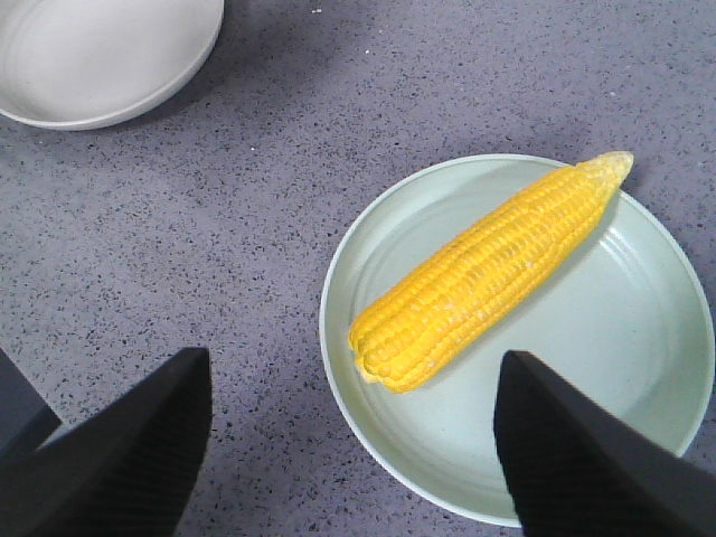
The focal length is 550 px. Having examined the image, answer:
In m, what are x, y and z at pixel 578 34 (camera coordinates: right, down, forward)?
(0.149, -0.147, 0.380)

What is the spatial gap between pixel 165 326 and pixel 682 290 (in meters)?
0.281

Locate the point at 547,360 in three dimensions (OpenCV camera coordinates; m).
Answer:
(0.098, 0.057, 0.289)

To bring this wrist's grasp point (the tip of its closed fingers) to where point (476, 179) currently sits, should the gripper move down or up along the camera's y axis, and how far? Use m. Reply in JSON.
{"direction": "up", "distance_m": 0.071}

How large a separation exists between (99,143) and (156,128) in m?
0.041

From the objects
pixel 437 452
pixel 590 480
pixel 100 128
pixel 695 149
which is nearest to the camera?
pixel 590 480

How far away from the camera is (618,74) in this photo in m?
0.362

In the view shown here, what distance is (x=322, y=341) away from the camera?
280mm

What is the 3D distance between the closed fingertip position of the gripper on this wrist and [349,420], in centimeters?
15.4

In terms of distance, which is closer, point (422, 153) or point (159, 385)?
point (159, 385)

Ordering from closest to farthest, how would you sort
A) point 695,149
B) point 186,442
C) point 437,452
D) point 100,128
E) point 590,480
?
point 590,480
point 186,442
point 437,452
point 695,149
point 100,128

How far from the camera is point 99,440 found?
0.260ft

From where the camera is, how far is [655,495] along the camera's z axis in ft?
0.223

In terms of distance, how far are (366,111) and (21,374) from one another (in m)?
0.265

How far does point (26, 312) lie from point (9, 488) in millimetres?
317

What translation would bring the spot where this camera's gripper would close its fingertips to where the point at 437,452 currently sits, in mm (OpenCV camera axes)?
(38, 68, 151)

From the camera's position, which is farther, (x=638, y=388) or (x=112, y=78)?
(x=112, y=78)

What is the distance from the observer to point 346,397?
27.3 cm

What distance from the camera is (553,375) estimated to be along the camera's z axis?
105 mm

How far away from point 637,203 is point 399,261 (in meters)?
0.130

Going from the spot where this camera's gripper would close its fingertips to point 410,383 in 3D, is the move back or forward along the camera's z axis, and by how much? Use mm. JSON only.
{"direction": "forward", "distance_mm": 133}

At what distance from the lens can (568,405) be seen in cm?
9.3

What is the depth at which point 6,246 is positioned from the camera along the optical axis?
0.360m

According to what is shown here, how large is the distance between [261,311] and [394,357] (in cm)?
10.3

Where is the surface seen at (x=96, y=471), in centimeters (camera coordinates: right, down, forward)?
(-3.3, 2.8, 7.1)

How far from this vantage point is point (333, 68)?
15.43 inches

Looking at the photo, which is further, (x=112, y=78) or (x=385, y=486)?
(x=112, y=78)
